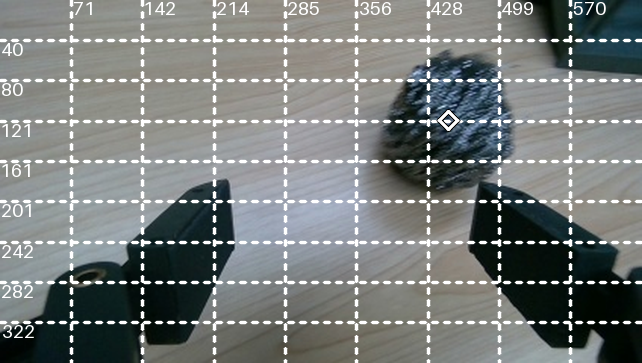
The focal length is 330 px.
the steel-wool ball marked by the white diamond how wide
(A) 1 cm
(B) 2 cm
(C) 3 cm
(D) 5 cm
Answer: (D) 5 cm
